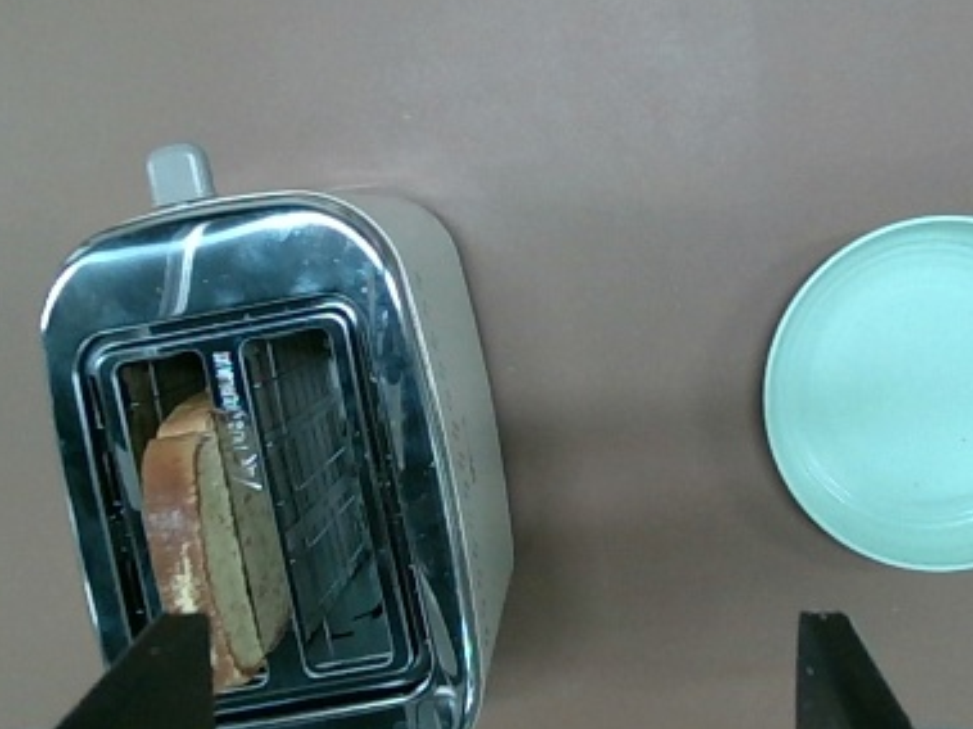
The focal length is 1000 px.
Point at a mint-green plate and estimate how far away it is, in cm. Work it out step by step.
Position in the image: (940, 394)
Edge pixels: (944, 216), (944, 568)
Size in the image = 568 - 216 = 352 px
Actual size: about 19.8 cm
Depth = focal length * actual size / size in the image = 1000 * 19.8 / 352 = 56.2 cm
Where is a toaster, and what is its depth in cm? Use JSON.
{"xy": [301, 309], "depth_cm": 39.0}
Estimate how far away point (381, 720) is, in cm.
40.2
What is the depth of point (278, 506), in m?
0.407
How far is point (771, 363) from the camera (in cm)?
54.8
